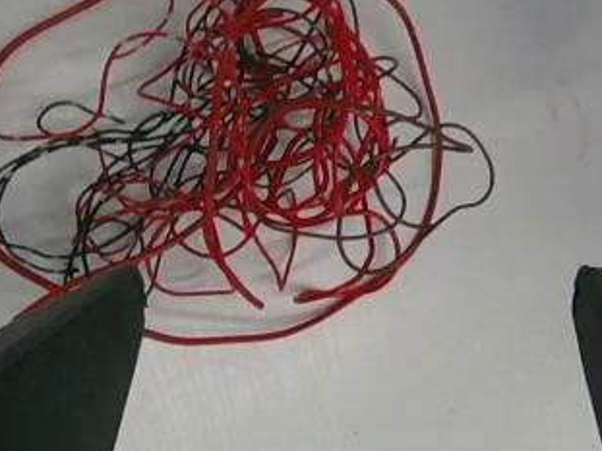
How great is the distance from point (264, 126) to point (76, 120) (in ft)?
0.23

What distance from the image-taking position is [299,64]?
31.7cm

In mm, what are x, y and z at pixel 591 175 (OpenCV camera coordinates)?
(155, -27, 394)

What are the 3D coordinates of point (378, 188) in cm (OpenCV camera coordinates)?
(3.6, -1.7, 34.6)

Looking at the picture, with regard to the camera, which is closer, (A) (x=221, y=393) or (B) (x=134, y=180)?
(B) (x=134, y=180)

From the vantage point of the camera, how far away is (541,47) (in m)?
0.37

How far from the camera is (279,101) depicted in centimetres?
31.4

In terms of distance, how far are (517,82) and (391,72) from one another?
0.07 metres

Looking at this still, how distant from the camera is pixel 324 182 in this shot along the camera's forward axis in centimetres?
31.4

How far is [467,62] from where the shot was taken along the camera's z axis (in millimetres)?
356

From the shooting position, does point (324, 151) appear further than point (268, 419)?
No

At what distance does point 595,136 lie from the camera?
392mm

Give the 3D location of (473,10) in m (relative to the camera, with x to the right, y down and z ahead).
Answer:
(0.082, -0.102, 0.352)

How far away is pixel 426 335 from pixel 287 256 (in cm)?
8.5

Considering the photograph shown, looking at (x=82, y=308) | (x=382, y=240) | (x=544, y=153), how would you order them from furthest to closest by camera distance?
(x=544, y=153) > (x=382, y=240) > (x=82, y=308)

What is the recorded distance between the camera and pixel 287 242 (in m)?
0.34

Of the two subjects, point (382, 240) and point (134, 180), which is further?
point (382, 240)

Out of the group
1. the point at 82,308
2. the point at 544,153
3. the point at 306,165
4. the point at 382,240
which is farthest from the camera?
the point at 544,153

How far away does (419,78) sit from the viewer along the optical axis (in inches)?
13.66

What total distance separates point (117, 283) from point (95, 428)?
0.03 meters

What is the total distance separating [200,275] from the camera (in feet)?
1.06

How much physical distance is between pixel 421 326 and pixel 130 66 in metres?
0.18

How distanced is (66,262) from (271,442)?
0.12 metres
